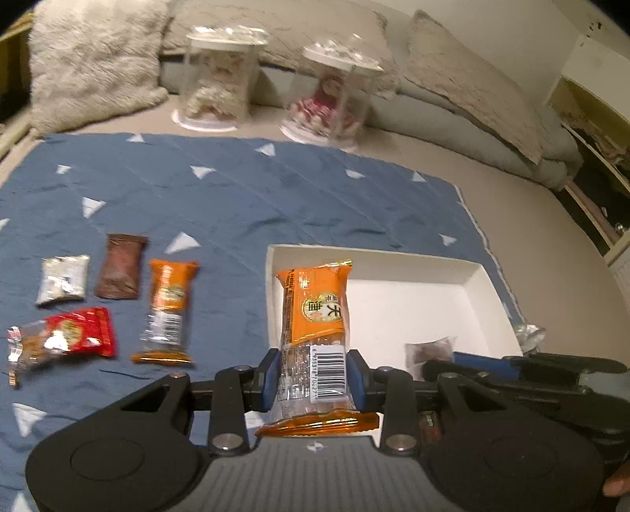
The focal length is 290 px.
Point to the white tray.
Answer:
(478, 282)

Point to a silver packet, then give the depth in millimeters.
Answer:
(63, 278), 248 millimeters

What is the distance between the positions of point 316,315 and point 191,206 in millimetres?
319

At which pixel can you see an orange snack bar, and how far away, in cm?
[315, 315], 15.4 cm

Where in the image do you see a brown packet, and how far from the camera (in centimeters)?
(120, 266), 29.1 centimeters

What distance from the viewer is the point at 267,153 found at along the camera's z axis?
19.83 inches

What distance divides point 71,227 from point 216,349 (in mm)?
276

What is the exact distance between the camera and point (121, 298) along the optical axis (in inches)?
10.96

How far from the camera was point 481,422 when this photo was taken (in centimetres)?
6.2

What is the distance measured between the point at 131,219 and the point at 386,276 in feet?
1.182

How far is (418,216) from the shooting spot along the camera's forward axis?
51.7 centimetres

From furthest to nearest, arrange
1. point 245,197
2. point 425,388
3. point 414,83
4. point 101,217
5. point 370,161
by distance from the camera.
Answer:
point 414,83, point 370,161, point 245,197, point 101,217, point 425,388

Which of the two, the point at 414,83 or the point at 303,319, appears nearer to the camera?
the point at 303,319

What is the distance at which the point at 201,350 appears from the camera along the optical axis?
27.8cm

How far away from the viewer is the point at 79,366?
0.705ft

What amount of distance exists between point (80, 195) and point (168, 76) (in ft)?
1.607

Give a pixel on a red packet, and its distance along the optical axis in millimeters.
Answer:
[75, 335], 212 millimeters

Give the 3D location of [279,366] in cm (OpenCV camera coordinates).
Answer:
(-1.6, 3.8, 13.6)

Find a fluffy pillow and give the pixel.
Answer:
(91, 63)

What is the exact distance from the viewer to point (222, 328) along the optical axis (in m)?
0.299

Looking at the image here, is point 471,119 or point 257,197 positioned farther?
point 471,119

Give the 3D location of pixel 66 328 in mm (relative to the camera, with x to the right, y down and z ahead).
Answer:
(-242, 40, 210)

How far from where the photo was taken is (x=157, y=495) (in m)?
0.039
